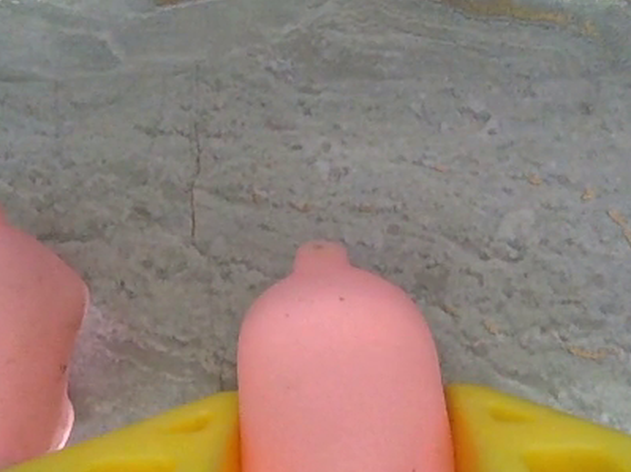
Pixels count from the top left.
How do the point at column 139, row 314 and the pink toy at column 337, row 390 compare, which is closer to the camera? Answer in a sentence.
The pink toy at column 337, row 390 is nearer the lens.
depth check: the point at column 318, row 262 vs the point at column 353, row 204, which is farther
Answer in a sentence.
It's the point at column 353, row 204.
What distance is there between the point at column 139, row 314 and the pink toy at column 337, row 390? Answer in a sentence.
That's roughly 4.3 cm.
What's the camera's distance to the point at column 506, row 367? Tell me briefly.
Looks like 10.0 cm.
